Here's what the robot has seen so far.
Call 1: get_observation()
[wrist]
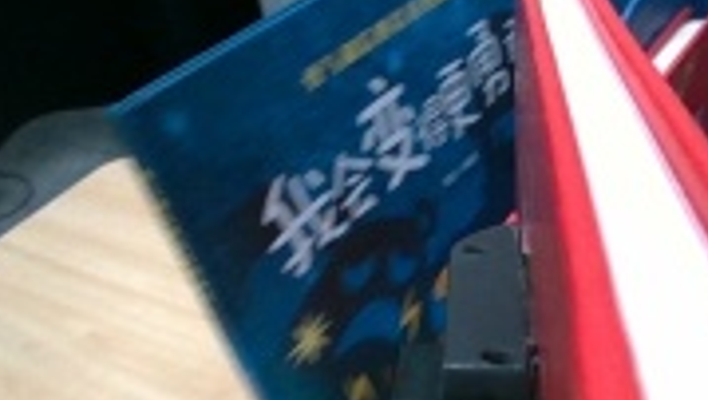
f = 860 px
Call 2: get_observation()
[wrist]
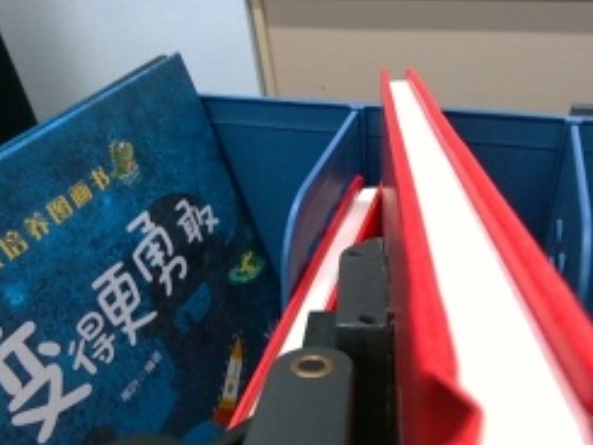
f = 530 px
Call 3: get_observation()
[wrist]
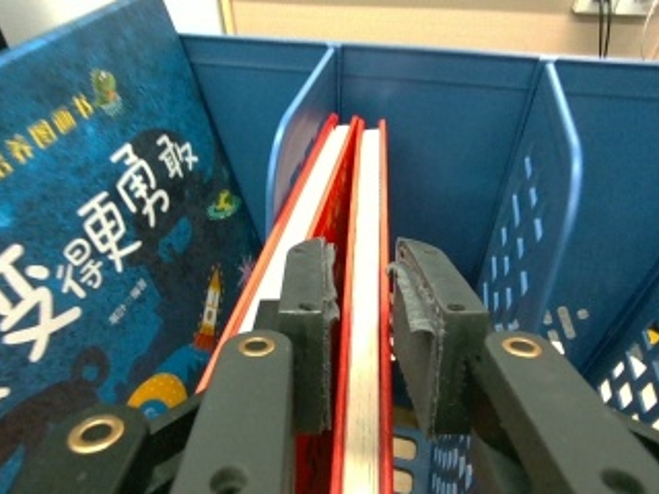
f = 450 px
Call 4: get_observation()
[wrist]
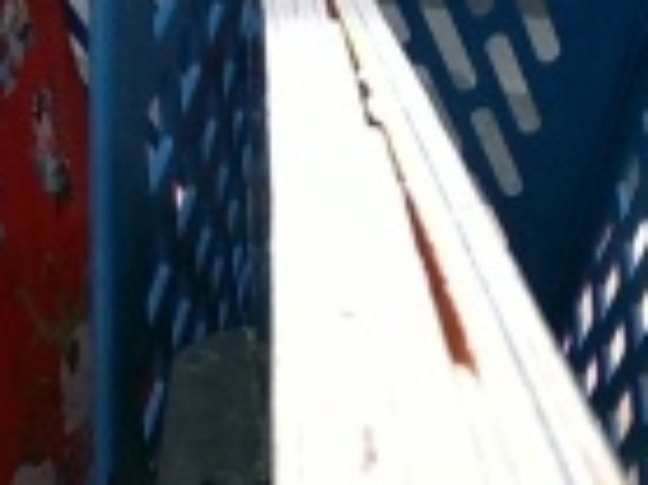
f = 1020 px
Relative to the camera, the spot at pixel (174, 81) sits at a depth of 12.7cm.
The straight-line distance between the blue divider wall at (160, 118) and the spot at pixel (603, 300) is 13.5cm.
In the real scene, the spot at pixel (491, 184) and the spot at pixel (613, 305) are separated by 5.2cm, point to point.
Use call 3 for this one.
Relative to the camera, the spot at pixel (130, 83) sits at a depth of 16.9cm.
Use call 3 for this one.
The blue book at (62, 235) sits 14.5cm from the camera.
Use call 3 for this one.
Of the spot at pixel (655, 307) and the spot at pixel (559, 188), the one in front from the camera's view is the spot at pixel (559, 188).
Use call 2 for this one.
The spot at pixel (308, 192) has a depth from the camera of 16.5cm.
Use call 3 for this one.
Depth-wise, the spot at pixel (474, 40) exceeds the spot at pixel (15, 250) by 105.1cm.
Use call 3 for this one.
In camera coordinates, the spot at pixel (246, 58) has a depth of 19.6cm.
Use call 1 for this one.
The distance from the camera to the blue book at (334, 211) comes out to 30.0cm.
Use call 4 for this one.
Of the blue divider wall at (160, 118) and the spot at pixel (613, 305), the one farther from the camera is the spot at pixel (613, 305).
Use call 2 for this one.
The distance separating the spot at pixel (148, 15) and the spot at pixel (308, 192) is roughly 142.1cm.
